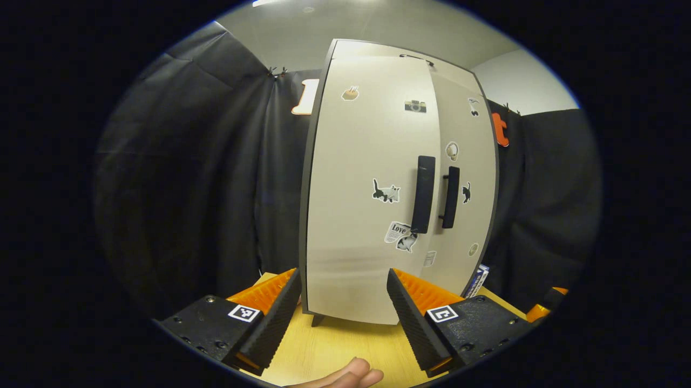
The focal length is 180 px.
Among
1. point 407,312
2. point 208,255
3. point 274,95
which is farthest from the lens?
point 274,95

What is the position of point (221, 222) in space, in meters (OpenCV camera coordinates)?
(-0.519, 0.131, 0.585)

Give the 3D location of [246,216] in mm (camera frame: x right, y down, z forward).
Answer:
(-479, 119, 739)

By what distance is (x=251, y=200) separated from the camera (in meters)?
0.784

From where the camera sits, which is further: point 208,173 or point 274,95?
point 274,95

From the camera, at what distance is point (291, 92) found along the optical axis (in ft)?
2.610

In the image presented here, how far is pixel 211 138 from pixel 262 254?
729 mm

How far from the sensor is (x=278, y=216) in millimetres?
840

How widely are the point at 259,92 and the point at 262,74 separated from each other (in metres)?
0.145

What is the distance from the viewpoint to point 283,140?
31.83 inches

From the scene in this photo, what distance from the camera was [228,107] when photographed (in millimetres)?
507

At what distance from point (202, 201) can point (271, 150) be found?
46.6 cm

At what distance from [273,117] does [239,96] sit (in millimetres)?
256

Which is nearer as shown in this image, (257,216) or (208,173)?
(208,173)

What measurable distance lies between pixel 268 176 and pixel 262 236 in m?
0.371

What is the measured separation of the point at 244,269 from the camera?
684 mm

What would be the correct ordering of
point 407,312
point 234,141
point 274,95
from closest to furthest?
point 407,312, point 234,141, point 274,95

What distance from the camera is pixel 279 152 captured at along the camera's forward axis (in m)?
0.811

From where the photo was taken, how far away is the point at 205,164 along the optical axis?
0.467 meters

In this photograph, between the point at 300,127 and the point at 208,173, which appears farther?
the point at 300,127

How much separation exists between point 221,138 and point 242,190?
29.8cm

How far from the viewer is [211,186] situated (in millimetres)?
518

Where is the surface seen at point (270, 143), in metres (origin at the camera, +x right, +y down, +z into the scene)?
(-0.385, -0.304, 0.804)
